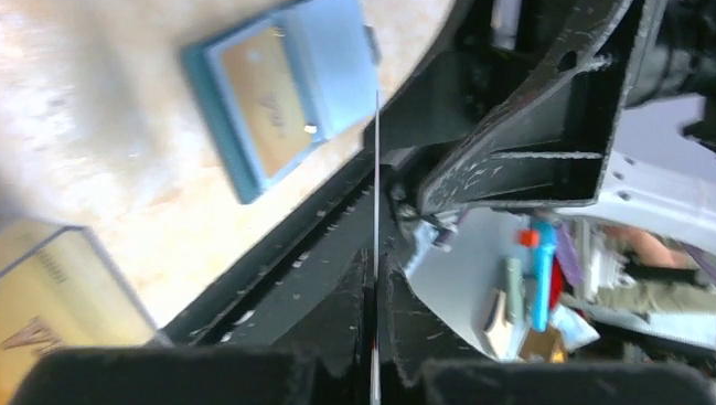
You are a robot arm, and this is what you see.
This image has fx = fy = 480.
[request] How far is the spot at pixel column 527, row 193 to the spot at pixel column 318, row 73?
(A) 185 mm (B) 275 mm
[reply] A
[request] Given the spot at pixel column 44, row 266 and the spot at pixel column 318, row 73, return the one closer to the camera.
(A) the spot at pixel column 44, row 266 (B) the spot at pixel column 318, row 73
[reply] A
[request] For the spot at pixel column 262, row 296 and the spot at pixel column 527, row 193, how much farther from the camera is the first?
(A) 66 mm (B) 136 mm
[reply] B
